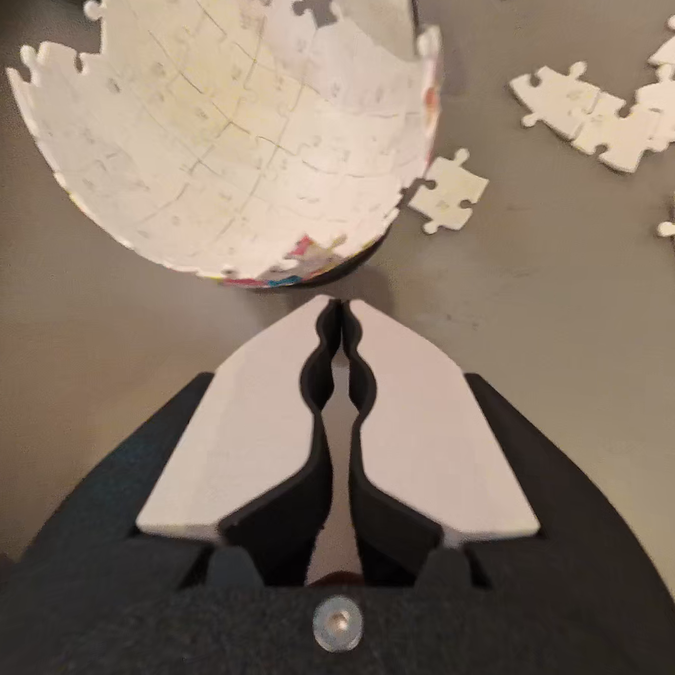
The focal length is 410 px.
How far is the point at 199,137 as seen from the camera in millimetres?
185

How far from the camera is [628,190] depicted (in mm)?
170

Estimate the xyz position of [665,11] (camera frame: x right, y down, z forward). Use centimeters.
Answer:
(14.6, -14.5, 18.1)

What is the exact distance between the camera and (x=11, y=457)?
0.730ft

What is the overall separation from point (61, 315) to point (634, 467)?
0.283m

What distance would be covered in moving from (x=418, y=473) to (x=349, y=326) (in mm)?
52

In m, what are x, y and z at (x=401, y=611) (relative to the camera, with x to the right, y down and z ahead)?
(0.008, 0.033, 0.050)

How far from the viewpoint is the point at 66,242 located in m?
0.244

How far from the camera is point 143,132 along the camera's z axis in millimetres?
169

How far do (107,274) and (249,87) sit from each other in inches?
4.93

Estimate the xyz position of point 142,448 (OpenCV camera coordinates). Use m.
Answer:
(-0.035, 0.020, 0.076)

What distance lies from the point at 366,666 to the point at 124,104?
194 mm

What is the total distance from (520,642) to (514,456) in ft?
0.107

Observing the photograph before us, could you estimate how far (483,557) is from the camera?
0.060 meters

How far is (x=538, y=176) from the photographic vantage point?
18.1 centimetres

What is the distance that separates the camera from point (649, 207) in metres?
0.167

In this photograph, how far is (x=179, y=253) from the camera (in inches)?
6.35
